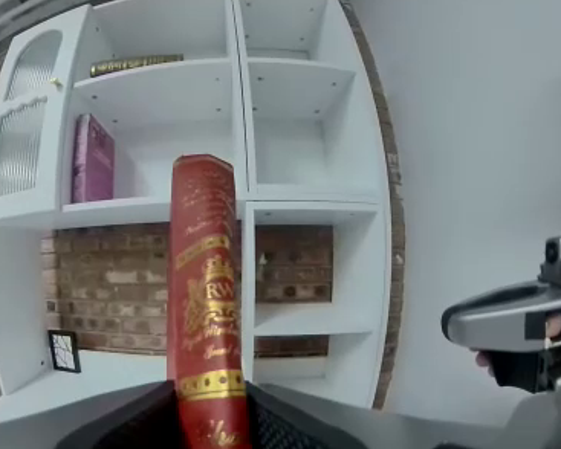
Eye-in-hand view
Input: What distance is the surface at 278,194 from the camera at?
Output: Approx. 17.7in.
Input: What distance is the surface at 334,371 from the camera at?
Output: Approx. 23.8in.
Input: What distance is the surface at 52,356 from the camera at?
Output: Approx. 16.8in.
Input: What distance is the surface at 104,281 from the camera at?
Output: Approx. 23.4in.
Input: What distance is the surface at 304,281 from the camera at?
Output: Approx. 29.8in.
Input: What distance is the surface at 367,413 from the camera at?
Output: Approx. 2.3in.
